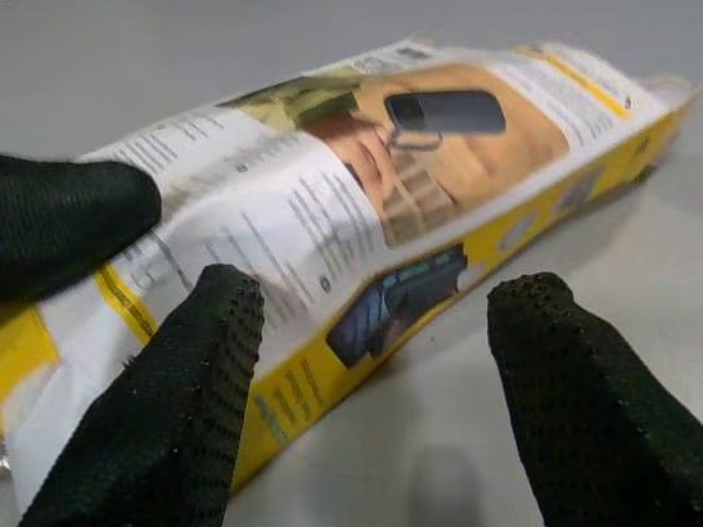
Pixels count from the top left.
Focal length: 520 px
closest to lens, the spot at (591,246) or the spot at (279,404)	The spot at (279,404)
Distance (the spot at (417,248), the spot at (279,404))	50 mm
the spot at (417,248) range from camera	129 mm
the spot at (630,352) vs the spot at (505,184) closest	The spot at (630,352)
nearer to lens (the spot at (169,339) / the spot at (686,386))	The spot at (169,339)
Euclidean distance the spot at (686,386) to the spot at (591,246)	50 mm
